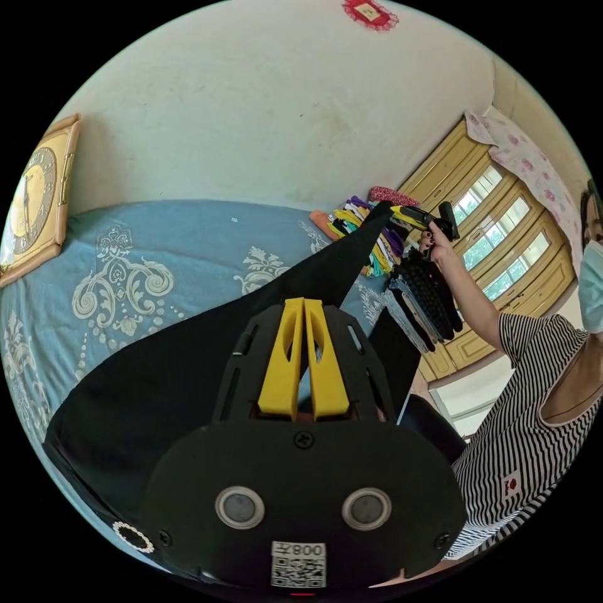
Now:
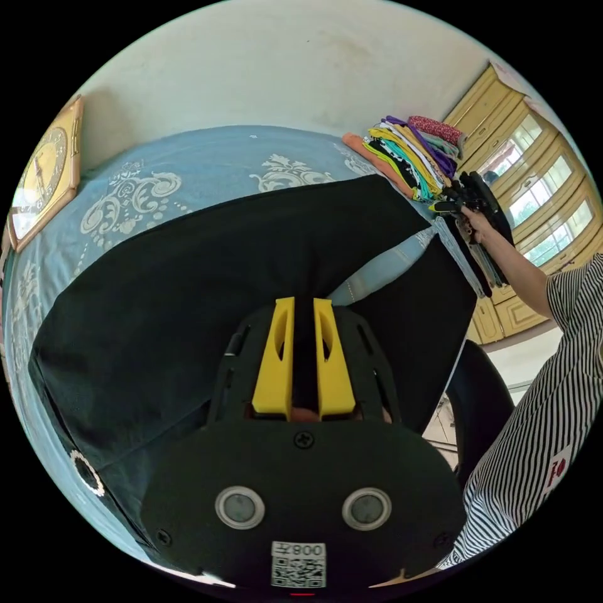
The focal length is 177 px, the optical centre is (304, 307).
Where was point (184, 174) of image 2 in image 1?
[175, 270]
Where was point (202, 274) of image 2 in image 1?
[213, 388]
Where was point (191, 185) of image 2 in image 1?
[184, 286]
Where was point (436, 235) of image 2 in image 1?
[385, 307]
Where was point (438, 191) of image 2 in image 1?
[389, 269]
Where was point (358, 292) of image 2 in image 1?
hidden
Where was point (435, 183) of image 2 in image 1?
[387, 262]
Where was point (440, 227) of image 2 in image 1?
[388, 299]
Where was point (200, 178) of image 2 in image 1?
[190, 277]
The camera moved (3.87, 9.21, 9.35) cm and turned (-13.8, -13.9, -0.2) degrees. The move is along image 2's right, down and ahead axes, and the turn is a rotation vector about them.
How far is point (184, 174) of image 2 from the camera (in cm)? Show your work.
Same point in image 1: (175, 270)
Lens distortion: too large to triangulate
Depth ≈ 22.3 cm
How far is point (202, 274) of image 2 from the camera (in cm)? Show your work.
Same point in image 1: (213, 388)
Lens distortion: too large to triangulate
Depth ≈ 17.0 cm
